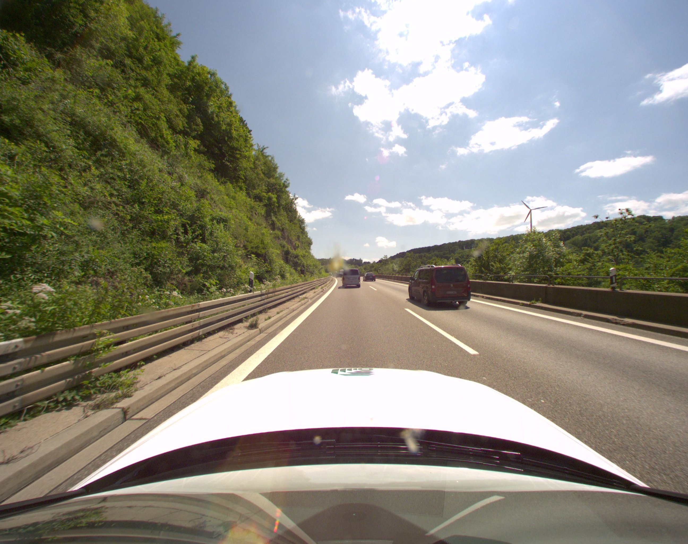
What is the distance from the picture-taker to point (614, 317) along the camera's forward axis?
710 cm

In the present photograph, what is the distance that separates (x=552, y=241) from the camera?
60.3 ft

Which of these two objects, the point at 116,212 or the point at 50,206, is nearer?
the point at 50,206

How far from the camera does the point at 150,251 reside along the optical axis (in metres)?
7.38

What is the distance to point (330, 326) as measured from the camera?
7.36m

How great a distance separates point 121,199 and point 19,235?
423 cm

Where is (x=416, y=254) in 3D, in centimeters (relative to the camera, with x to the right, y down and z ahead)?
(1884, -426, 7145)

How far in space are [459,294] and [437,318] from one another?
2.50 meters

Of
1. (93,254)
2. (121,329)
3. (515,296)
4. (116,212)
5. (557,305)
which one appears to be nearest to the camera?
(121,329)

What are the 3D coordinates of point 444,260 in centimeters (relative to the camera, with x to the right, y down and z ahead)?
(1579, -155, 4240)

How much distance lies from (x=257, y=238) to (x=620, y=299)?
18.6 meters

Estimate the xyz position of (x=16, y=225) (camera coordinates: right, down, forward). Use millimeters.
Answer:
(-4901, -653, 3800)

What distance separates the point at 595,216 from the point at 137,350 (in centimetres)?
3000

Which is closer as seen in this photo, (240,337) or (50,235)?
(50,235)

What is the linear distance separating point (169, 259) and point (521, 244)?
75.0ft

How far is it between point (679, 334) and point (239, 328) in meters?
10.0

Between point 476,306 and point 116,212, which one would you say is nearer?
point 116,212

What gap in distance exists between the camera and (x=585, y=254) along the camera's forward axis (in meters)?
20.5

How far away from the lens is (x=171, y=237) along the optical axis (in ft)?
27.4

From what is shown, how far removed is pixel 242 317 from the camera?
23.9ft

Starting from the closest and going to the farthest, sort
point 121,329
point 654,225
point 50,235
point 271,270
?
1. point 121,329
2. point 50,235
3. point 271,270
4. point 654,225

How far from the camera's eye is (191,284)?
888 cm

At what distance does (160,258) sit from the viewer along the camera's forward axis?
7577mm
